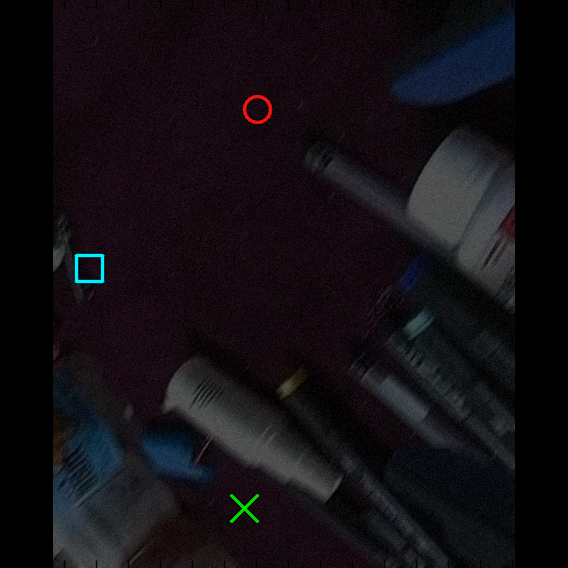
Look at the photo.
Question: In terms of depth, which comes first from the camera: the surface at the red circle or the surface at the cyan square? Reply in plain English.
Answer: Going with the surface at the red circle.

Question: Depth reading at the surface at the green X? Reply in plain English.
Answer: Close to 0.361 m.

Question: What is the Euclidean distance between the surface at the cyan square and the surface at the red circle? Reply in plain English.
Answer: My estimate is 0.188 m.

